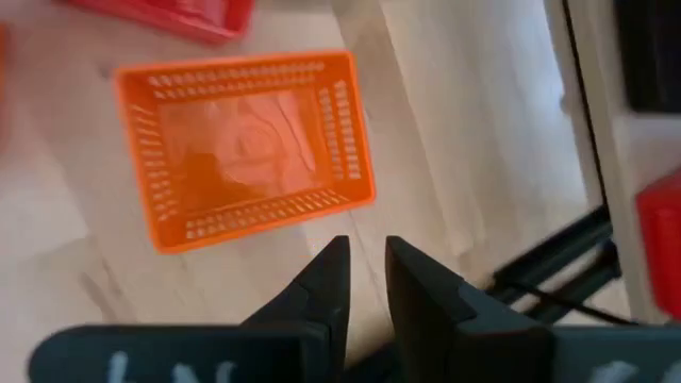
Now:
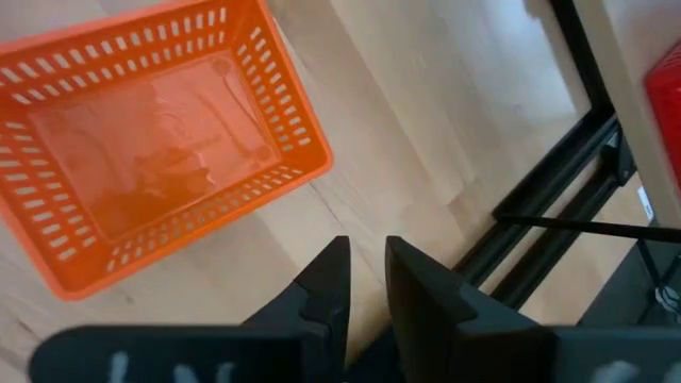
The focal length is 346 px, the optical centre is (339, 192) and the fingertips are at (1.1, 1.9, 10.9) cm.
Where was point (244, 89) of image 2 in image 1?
[315, 122]
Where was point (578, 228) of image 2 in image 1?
[568, 305]
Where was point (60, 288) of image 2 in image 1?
[158, 242]
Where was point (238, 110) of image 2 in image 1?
[306, 137]
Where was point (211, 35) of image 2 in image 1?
[303, 76]
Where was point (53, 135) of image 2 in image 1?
[169, 124]
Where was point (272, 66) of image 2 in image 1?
[346, 112]
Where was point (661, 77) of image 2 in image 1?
[649, 199]
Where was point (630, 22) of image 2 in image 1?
[632, 146]
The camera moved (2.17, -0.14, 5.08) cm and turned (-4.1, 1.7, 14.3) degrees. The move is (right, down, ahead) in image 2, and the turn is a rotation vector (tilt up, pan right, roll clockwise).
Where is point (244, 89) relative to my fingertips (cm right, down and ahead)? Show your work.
Same point in image 1: (315, 122)
Lens distortion: small
With the camera's turn undone = (315, 122) rotated by (4.1, -1.7, -14.3) degrees = (284, 105)
Disparity in x = 284 − 244 = 40 px
Pixels from centre = 284 − 339 = -55 px
Depth = (focal length × move right − pixels from centre × move ahead) ÷ disparity = (346 × 2.17 − (-55) × 5.08) ÷ 40 = (750.82 − (-279.4)) ÷ 40 = 1030.22 ÷ 40 = 25.8 cm
Right of the camera = (x − centre x) × depth ÷ focal length = (244 − 339) × 25.8 ÷ 346 = -7.1 cm
Down from the camera = (y − centre y) × depth ÷ focal length = (89 − 192) × 25.8 ÷ 346 = -7.7 cm
From the fingertips = (right, down, depth) − fingertips = (-7.1, -7.7, 25.8) − (1.1, 1.9, 10.9) = (-8.2, -9.6, 14.9) cm
Between the fingers? no
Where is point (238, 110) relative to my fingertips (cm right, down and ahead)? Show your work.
Same point in image 1: (306, 137)
Lens distortion: small
With the camera's turn undone = (306, 137) rotated by (4.1, -1.7, -14.3) degrees = (279, 123)
Disparity in x = 279 − 238 = 41 px
Pixels from centre = 279 − 339 = -60 px
Depth = (focal length × move right − pixels from centre × move ahead) ÷ disparity = (346 × 2.17 − (-60) × 5.08) ÷ 41 = (750.82 − (-304.8)) ÷ 41 = 1055.62 ÷ 41 = 25.7 cm
Right of the camera = (x − centre x) × depth ÷ focal length = (238 − 339) × 25.7 ÷ 346 = -7.5 cm
Down from the camera = (y − centre y) × depth ÷ focal length = (110 − 192) × 25.7 ÷ 346 = -6.1 cm
From the fingertips = (right, down, depth) − fingertips = (-7.5, -6.1, 25.7) − (1.1, 1.9, 10.9) = (-8.6, -8.0, 14.8) cm
Between the fingers? no
